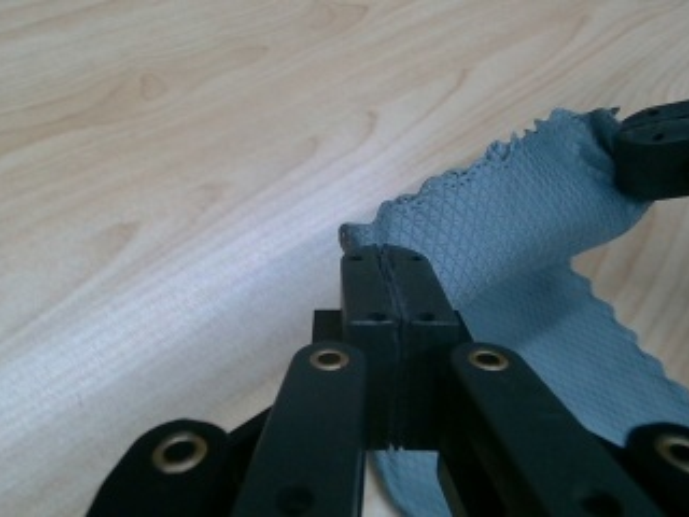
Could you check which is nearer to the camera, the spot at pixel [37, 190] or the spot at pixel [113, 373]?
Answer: spot at pixel [113, 373]
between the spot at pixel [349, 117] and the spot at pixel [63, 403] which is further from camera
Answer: spot at pixel [349, 117]
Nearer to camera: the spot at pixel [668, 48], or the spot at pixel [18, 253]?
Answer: spot at pixel [18, 253]
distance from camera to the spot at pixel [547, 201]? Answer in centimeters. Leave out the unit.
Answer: 14.2
